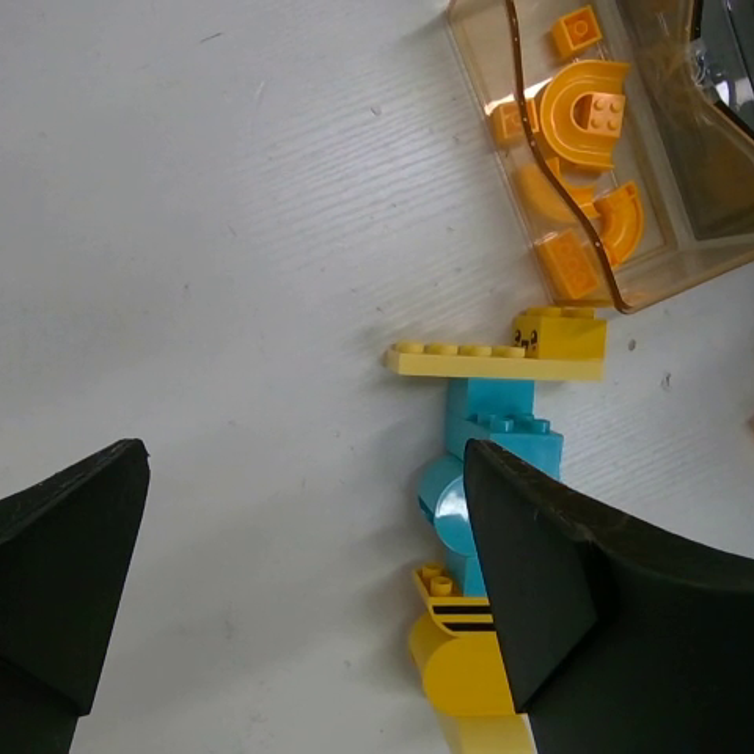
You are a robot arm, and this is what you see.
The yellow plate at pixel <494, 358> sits 0.152 m from the gripper's fingertips.
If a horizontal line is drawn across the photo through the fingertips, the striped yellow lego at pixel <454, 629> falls below it.
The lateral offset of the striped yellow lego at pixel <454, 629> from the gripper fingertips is 0.063 m to the right.
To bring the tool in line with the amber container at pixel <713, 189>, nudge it right.
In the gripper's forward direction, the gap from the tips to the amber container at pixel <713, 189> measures 0.164 m.
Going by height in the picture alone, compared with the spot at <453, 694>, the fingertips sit higher.
